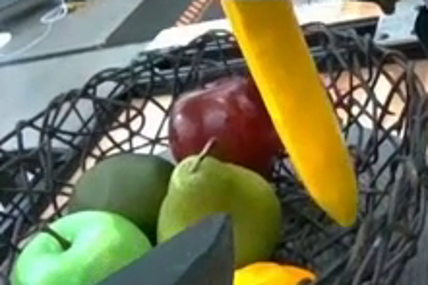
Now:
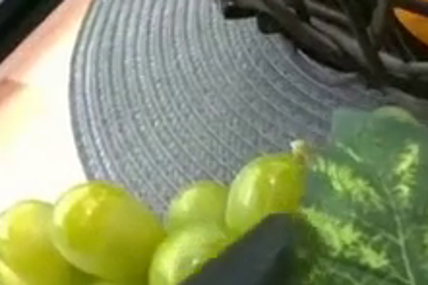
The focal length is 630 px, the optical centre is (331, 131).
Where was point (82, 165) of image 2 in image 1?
out of view
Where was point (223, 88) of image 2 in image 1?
out of view
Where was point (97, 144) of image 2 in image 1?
out of view
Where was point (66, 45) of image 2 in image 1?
out of view
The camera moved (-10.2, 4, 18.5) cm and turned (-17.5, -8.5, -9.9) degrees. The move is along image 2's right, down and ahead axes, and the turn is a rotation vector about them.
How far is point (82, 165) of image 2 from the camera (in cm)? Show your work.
Match in image 1: out of view, so can't triangulate
Depth ~ 20.4 cm
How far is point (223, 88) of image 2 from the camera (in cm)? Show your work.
Match in image 1: out of view, so can't triangulate
Depth ~ 21.5 cm
